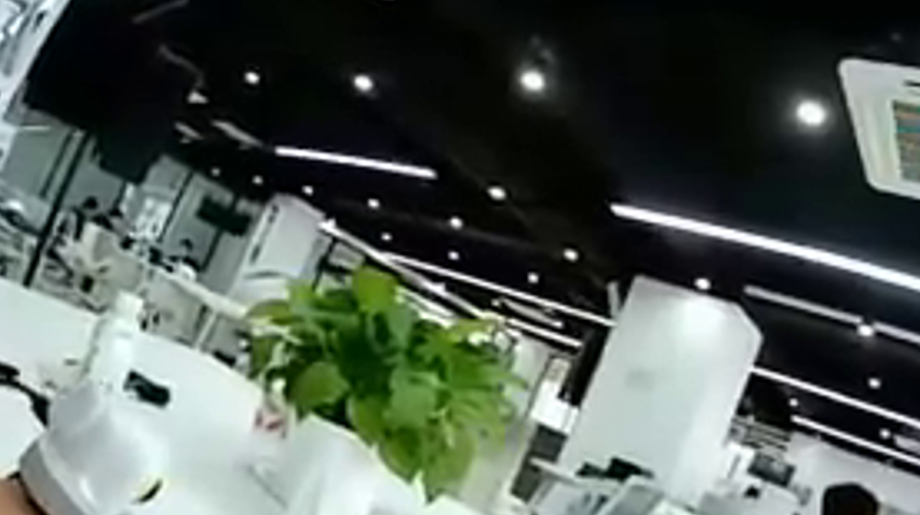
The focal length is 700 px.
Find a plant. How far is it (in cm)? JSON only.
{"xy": [420, 387], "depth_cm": 78.9}
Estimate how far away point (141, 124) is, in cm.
221.3
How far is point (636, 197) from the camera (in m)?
4.999
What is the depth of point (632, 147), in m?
4.335
